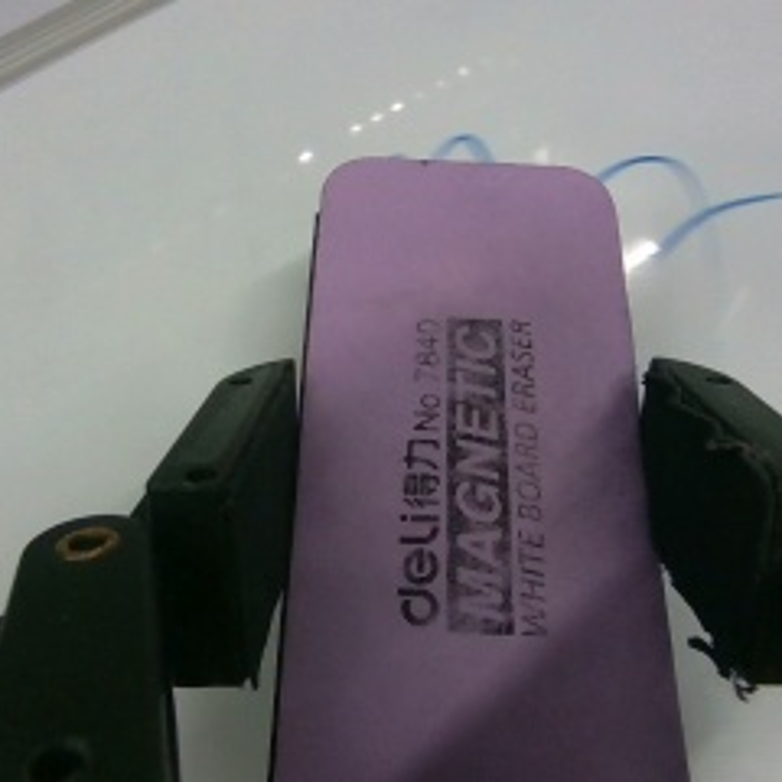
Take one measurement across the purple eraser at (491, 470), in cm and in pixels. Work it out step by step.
Real span ≈ 4.2 cm
Edge pixels: (301, 470), (640, 470)
Apparent span = 640 - 301 = 339 px
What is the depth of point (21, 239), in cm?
16.3
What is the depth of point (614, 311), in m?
0.098
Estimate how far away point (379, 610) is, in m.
0.080
